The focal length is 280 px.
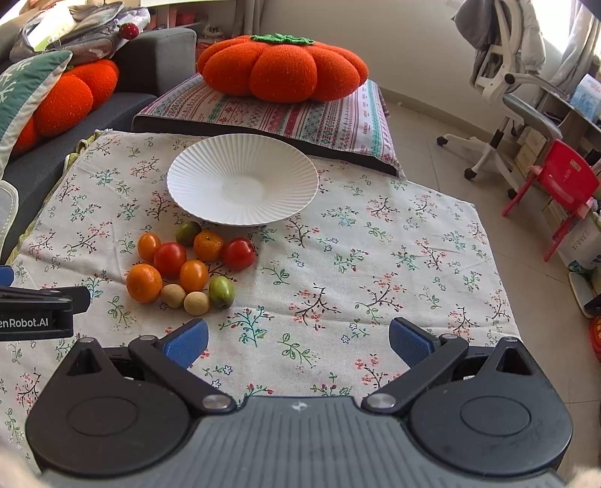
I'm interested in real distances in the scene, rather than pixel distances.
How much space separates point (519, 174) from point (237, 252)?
7.061 ft

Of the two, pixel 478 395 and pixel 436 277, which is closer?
pixel 478 395

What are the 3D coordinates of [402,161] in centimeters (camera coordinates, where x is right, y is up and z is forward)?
(50.8, 45.4, 124.0)

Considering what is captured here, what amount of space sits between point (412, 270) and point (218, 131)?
0.41 metres

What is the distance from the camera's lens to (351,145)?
1.560 feet

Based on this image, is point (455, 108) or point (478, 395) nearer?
point (478, 395)

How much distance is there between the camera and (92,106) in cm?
43.5

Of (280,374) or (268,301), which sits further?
(268,301)

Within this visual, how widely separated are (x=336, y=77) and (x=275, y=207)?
11.46 inches

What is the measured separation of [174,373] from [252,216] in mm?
292

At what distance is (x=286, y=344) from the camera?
0.909 ft

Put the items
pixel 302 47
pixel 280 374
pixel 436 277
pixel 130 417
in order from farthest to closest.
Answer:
pixel 302 47 → pixel 436 277 → pixel 280 374 → pixel 130 417

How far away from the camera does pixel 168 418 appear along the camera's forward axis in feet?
0.15

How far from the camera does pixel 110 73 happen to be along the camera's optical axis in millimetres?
438

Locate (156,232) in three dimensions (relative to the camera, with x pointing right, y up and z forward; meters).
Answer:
(-0.188, 0.029, 0.338)

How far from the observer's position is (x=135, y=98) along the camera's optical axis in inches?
21.33

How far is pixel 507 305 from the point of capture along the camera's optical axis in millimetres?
349

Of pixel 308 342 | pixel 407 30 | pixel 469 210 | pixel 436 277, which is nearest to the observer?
pixel 308 342

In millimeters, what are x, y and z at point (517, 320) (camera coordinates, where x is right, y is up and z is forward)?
(777, -231, 742)

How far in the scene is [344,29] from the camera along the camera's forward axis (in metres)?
1.48

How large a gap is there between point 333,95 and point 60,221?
52.7cm

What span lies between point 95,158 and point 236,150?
0.894ft

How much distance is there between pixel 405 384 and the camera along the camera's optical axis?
0.203ft
